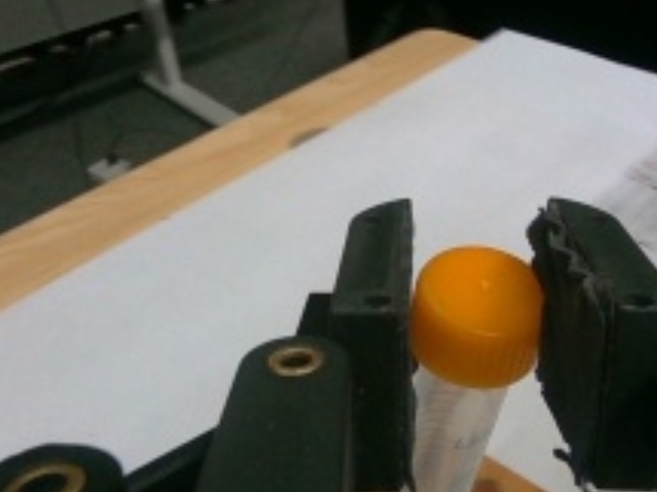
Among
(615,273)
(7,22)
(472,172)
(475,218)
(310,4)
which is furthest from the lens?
(310,4)

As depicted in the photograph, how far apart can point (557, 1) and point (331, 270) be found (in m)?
1.009

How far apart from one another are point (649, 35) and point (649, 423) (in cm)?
113.9

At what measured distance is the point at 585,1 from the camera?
112.3cm

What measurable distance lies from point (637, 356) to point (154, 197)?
464 millimetres

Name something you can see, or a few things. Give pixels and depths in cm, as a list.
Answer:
- orange-capped tube [472,319]: 8.1 cm

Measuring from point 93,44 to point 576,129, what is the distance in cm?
199.1

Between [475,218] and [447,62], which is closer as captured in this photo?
[475,218]

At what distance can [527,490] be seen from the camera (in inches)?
10.32

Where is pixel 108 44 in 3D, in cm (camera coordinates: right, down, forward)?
(-69.3, -64.6, 221.6)

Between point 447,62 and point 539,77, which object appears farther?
point 447,62

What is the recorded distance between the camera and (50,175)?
164.7 cm

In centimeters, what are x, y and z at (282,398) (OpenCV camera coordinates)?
(-0.4, 1.5, 6.7)

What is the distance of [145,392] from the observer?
0.341 meters

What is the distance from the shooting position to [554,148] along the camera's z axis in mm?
478

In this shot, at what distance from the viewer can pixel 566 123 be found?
50.4 centimetres

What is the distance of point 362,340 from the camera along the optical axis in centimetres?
7.6

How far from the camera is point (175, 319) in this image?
1.240 ft
